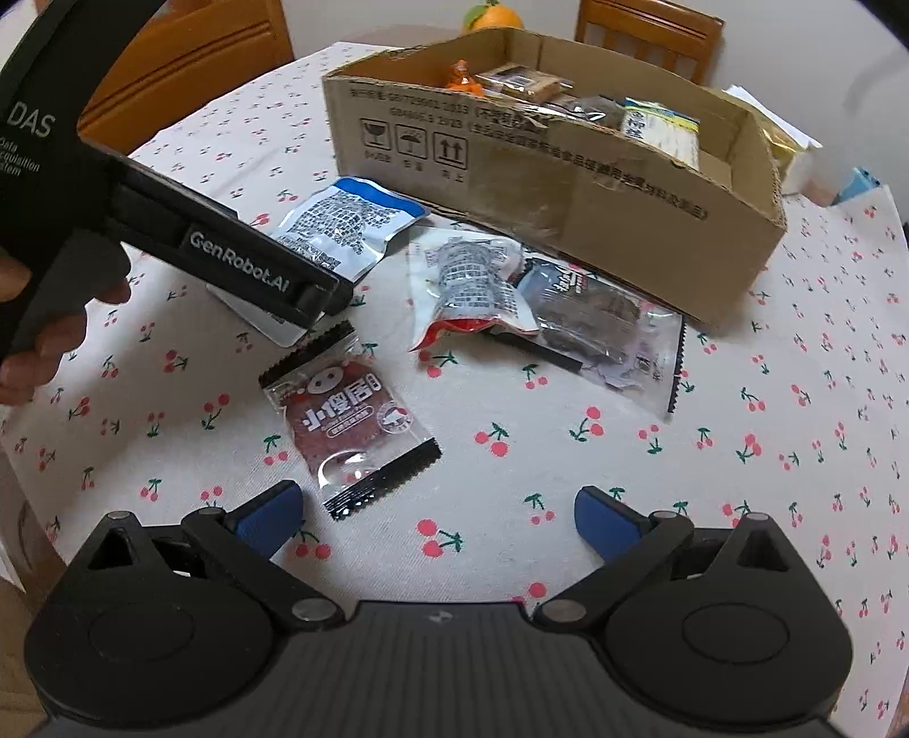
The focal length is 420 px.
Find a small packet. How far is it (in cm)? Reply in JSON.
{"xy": [462, 272], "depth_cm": 17.6}
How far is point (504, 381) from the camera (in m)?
0.176
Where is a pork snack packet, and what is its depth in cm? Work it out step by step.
Pixel: (361, 441)
Edges: (297, 449), (392, 389)
Span in the image = sqrt((392 - 297)^2 + (449 - 389)^2) = 112 px
True span: about 4.4 cm
Distance from the camera = focal length * true span / span in the image = 420 * 4.4 / 112 = 16.5 cm
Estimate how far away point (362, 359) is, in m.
0.176
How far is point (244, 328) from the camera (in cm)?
18.8
